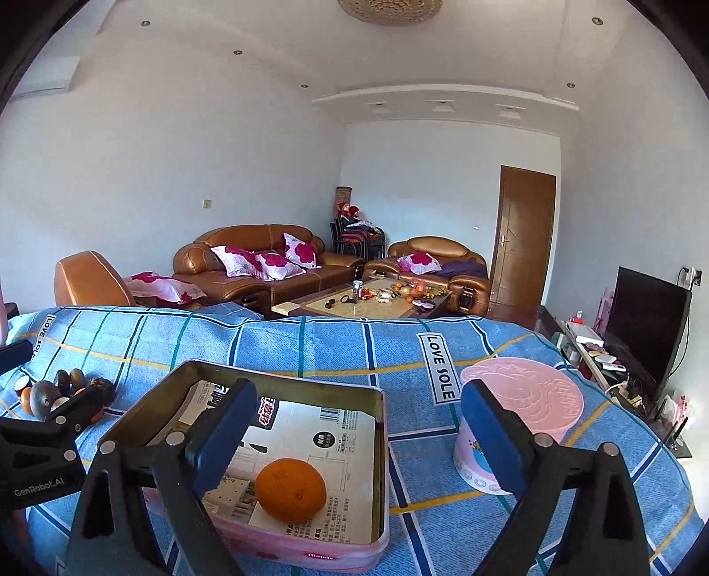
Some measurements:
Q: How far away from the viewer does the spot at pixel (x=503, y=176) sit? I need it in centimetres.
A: Somewhere near 331.9 centimetres.
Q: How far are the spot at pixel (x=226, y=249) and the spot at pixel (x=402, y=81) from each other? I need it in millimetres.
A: I'd say 2923 millimetres.
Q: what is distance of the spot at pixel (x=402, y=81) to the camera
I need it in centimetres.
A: Approximately 254.1 centimetres.
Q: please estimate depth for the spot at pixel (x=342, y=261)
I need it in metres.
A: Looks like 3.426 metres.
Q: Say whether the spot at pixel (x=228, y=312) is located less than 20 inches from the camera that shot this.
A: no
